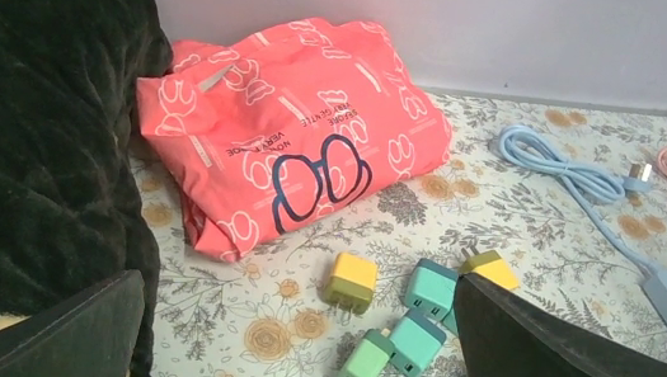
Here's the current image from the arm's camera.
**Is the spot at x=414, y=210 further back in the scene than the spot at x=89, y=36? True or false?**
True

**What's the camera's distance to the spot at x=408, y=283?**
53.5 cm

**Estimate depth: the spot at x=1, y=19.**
34.0 cm

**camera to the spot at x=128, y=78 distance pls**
47.5 cm

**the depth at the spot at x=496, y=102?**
80.5 cm

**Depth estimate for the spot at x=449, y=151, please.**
69.8 cm

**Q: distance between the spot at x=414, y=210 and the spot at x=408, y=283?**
10.3 cm

